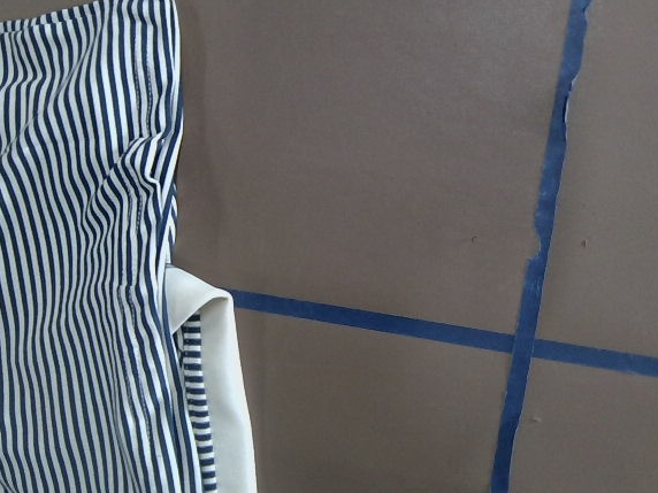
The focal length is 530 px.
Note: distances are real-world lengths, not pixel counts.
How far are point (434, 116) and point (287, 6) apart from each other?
101 millimetres

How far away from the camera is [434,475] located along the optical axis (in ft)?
0.924

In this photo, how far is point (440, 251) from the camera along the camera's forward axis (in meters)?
0.282

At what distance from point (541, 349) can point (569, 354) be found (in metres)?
0.015

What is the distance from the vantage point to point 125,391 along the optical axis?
26.1 cm

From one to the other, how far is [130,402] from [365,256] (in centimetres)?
13.9

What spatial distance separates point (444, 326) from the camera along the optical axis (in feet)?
0.923

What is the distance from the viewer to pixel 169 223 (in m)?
0.281

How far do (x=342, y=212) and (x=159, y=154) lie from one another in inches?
3.98

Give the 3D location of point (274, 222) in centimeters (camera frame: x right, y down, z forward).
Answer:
(-3.0, -1.3, 29.2)

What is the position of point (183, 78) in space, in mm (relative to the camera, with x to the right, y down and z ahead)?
(-81, -94, 299)

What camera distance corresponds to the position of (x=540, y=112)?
0.906 feet

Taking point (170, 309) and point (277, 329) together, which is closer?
point (170, 309)

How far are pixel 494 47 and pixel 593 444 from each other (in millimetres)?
213

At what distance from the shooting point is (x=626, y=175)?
271 mm

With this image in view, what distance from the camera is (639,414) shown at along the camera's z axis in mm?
270

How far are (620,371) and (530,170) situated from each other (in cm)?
11.4

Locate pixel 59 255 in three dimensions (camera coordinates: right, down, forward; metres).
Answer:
(-0.141, 0.005, 0.279)

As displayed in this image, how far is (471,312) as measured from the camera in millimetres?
280
